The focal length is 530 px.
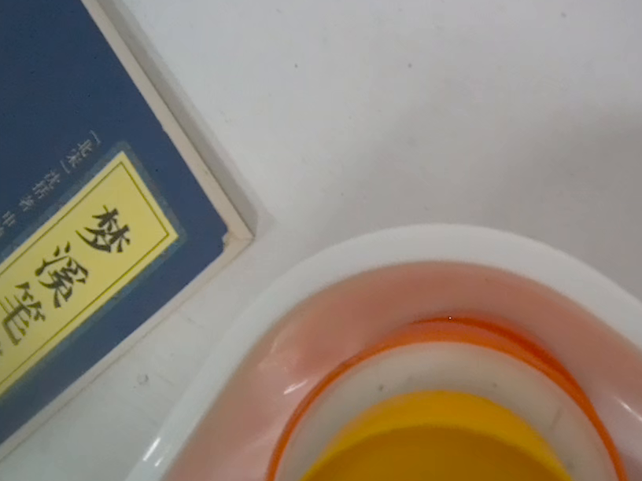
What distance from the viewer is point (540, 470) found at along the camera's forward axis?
0.238ft

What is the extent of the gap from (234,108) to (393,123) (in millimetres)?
50

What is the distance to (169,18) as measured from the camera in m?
0.180

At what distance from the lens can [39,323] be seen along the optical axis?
0.593 feet

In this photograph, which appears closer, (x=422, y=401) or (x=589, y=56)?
(x=422, y=401)

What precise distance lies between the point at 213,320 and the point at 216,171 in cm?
4.3

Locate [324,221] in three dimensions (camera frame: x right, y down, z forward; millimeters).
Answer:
(3, -5, 162)

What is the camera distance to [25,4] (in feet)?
0.612

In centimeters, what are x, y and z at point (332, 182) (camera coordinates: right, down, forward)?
(0.5, -1.6, 16.1)

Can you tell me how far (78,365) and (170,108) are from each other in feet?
0.256

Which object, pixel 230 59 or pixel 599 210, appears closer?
pixel 599 210

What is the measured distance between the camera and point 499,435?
7.5 cm

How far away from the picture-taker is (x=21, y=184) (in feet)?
0.607

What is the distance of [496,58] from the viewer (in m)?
0.146

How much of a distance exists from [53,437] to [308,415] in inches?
4.98

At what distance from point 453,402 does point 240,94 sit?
4.67 inches

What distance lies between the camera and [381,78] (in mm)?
157

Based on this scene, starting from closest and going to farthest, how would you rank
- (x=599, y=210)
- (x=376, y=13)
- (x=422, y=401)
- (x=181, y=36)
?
(x=422, y=401) → (x=599, y=210) → (x=376, y=13) → (x=181, y=36)

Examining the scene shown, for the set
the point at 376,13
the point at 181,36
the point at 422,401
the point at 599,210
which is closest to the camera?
the point at 422,401

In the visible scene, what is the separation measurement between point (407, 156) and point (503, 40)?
0.041 meters

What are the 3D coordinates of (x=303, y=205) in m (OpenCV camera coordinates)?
(-0.004, -0.010, 0.164)

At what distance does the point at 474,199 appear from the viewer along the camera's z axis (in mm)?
146

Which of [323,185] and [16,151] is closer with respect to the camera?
[323,185]
